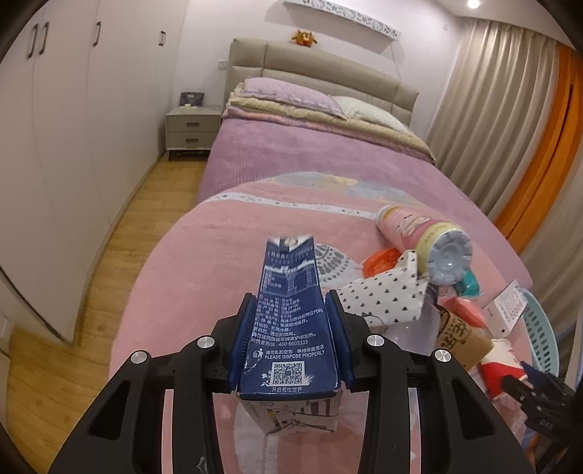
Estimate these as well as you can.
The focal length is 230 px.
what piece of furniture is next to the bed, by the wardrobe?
a grey nightstand
What depth would a depth sensor at the camera report for the spot at (243, 147)? (in millimeters)
907 mm
which is nearer, the spot at (363, 396) or the dark blue carton at pixel (290, 330)
the dark blue carton at pixel (290, 330)
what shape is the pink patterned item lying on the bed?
It's roughly a cylinder.
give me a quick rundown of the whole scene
It's a bedroom with a large bed, pillows at the headboard, pale wardrobe doors on the left and curtains on the right. A black gripper in the foreground holds a dark blue package with a square code on it. Several assorted items are piled on the right side of the bed.
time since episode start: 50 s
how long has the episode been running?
50 s
